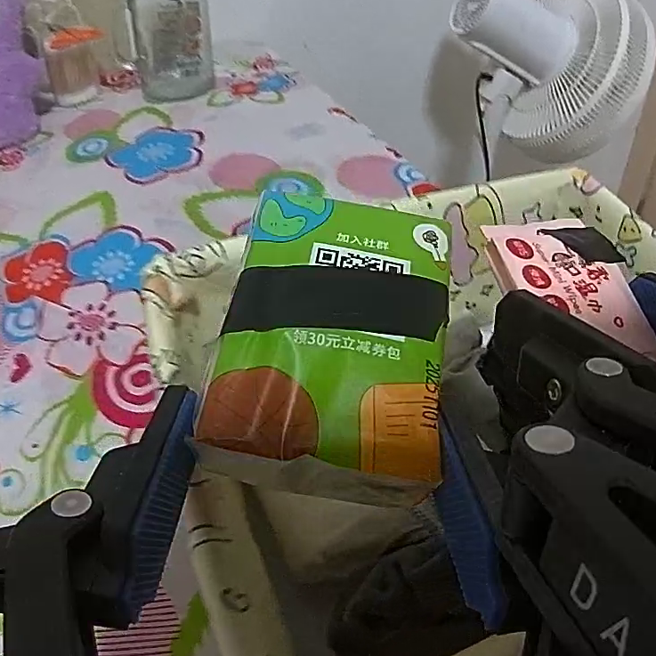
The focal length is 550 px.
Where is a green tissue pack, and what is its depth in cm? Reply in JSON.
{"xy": [337, 351], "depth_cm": 11.2}
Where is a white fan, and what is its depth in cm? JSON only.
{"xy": [560, 75], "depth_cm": 63.9}
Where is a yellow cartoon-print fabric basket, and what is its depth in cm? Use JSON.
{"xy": [230, 609], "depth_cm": 9.7}
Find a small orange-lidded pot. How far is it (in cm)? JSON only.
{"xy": [72, 66], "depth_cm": 50.7}
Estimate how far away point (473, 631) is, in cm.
12.0
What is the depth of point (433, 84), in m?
0.83
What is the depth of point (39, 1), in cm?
51.8
